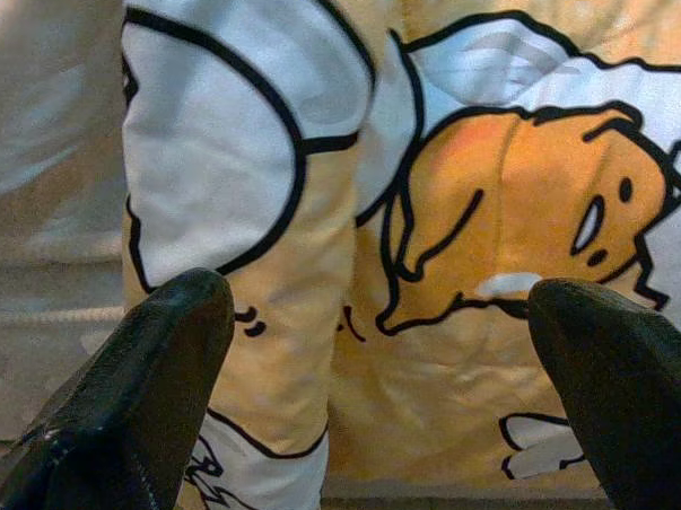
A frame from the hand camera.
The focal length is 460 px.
Relative to the camera, the spot at pixel (466, 182) sits at a depth of 23.6 centimeters.
In the real scene, the spot at pixel (647, 413) and the spot at pixel (581, 166) are separated by 19.3 centimeters, point to point.
Along the camera's viewing axis, the spot at pixel (647, 413) is 6.8 centimeters out.
Comparing the spot at pixel (201, 393) and the spot at pixel (581, 166), the more distant object is the spot at pixel (581, 166).
The distance from the camera to the spot at pixel (427, 352) is 27.7 centimeters.
The 3D distance between the spot at pixel (427, 352) and the spot at pixel (334, 199) comes to 13.1 centimeters.
The spot at pixel (468, 155) appears at a camera distance of 23.4 centimeters.
